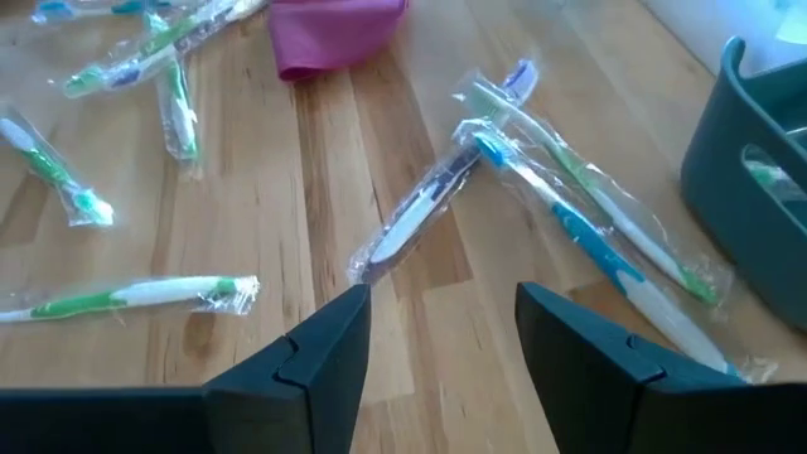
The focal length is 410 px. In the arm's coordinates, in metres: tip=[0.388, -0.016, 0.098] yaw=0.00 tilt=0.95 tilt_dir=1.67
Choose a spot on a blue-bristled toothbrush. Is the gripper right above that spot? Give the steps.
Blue-bristled toothbrush: pixel (483, 96)
Spot straight below the gripper: (465, 382)
Offset right in the image ≈ 0.025 m
Offset up in the image ≈ 0.173 m
Image right, in the arm's axes = (cos(yaw), sin(yaw)) = (cos(0.00), sin(0.00)) = (1.000, 0.000)
Image up, in the arm's axes = (-sin(yaw), cos(yaw)) = (0.000, 1.000)
Move = offset right × image right + offset up × image up = 0.025 × (1.000, 0.000) + 0.173 × (0.000, 1.000) = (0.025, 0.173) m
Goal = tip + move = (0.388, -0.016) + (0.025, 0.173) = (0.413, 0.157) m
Length of the move = √(0.025² + 0.173²) = 0.175 m
Lined up (within 0.02 m)? 0.175 ≥ 0.02, so no
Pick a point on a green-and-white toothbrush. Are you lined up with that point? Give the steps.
Green-and-white toothbrush: pixel (91, 212)
Spot straight below the gripper: (465, 382)
Offset right in the image ≈ -0.221 m
Offset up in the image ≈ 0.099 m
Image right, in the arm's axes = (cos(yaw), sin(yaw)) = (cos(0.00), sin(0.00)) = (1.000, 0.000)
Image up, in the arm's axes = (-sin(yaw), cos(yaw)) = (0.000, 1.000)
Move = offset right × image right + offset up × image up = -0.221 × (1.000, 0.000) + 0.099 × (0.000, 1.000) = (-0.221, 0.099) m
Goal = tip + move = (0.388, -0.016) + (-0.221, 0.099) = (0.167, 0.083) m
Length of the move = √((-0.221)² + 0.099²) = 0.242 m
Lined up (within 0.02 m)? 0.242 ≥ 0.02, so no
